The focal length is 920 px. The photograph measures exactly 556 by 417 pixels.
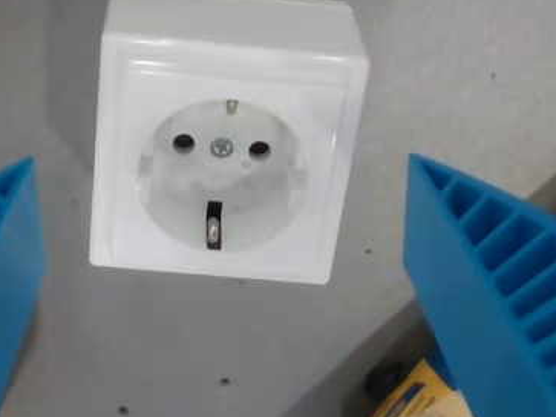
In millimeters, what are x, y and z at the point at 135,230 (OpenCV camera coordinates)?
(-34, 5, 221)

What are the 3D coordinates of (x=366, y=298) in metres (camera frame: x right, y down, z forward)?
(0.028, 0.028, 0.295)

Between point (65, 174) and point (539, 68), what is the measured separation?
0.138 m

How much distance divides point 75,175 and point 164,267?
5.6 cm

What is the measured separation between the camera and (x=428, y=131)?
10.59 inches

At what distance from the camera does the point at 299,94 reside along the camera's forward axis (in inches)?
8.26

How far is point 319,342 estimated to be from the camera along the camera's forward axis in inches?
11.90

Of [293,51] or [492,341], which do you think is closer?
[492,341]

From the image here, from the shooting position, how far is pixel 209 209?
0.237 m

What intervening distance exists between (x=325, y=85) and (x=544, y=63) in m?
0.083

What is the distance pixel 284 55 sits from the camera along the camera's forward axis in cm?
20.7

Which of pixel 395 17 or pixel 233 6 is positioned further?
pixel 395 17

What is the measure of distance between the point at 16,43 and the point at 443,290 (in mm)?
155

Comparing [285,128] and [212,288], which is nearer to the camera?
[285,128]

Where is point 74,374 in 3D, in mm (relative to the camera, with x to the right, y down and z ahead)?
(-66, 54, 301)

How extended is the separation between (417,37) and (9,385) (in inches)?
6.68

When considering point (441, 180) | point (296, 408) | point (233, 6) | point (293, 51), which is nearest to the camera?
point (441, 180)

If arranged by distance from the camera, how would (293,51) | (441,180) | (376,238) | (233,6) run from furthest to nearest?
1. (376,238)
2. (233,6)
3. (293,51)
4. (441,180)

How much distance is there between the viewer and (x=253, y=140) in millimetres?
230

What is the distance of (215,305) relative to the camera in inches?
11.51

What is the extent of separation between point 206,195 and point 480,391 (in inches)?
4.81

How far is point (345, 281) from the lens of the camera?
292 millimetres

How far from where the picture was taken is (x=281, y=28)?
0.220 m
